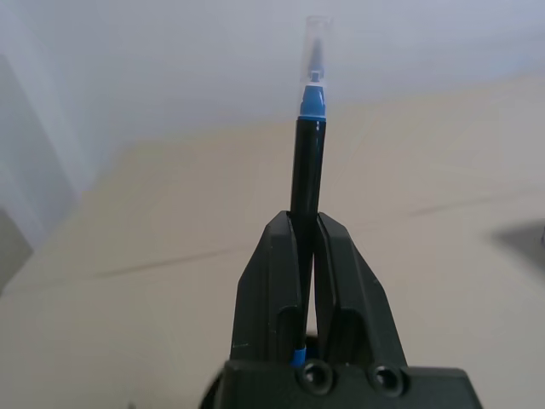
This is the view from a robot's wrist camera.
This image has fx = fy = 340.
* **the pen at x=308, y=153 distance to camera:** 4.8 inches
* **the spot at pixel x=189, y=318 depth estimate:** 13.9 inches
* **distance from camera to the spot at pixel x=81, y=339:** 13.9 inches
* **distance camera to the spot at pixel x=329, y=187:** 21.5 inches
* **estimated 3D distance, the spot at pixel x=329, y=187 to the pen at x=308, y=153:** 17.0 inches
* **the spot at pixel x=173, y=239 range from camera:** 19.6 inches
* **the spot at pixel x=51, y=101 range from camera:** 34.0 inches
